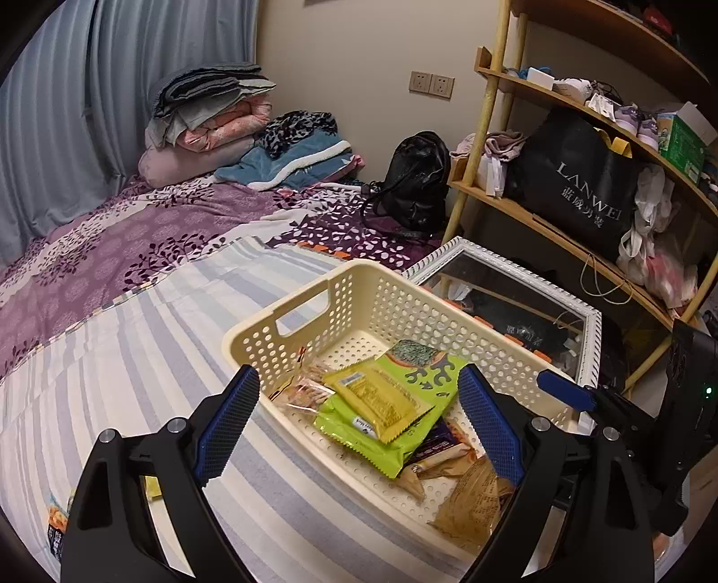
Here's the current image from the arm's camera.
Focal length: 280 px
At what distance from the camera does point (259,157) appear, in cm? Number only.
105.2
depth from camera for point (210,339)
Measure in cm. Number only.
33.9
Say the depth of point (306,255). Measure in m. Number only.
0.537
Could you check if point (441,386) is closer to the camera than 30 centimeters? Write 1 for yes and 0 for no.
1
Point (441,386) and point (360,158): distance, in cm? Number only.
111.9
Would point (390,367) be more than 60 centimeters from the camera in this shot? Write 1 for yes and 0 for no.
0
